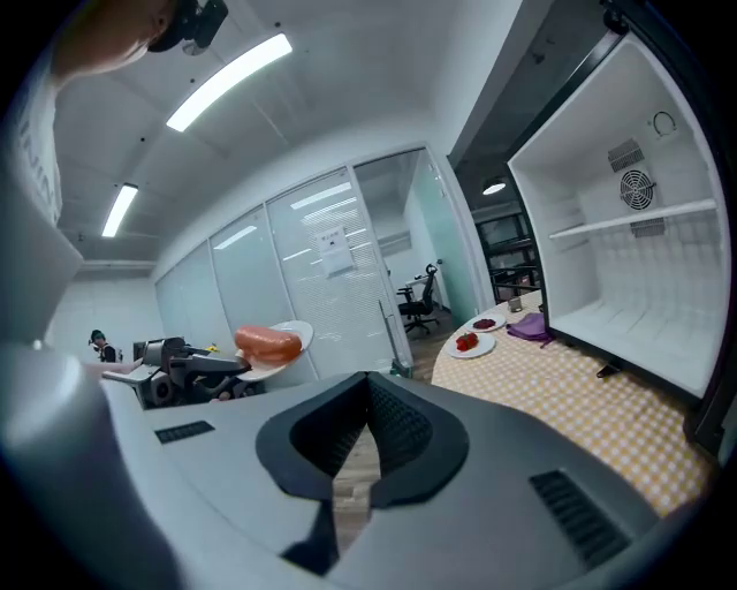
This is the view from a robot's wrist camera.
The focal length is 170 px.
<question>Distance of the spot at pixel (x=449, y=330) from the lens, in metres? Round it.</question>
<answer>2.33 m</answer>
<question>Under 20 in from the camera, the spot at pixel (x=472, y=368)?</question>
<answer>yes</answer>
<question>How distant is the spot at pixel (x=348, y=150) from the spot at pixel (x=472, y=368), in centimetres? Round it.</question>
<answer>209 cm</answer>
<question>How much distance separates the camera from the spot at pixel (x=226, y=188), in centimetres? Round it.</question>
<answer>172 cm</answer>
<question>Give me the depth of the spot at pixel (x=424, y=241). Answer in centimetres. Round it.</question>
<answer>253 cm</answer>
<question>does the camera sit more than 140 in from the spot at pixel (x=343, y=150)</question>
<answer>no</answer>
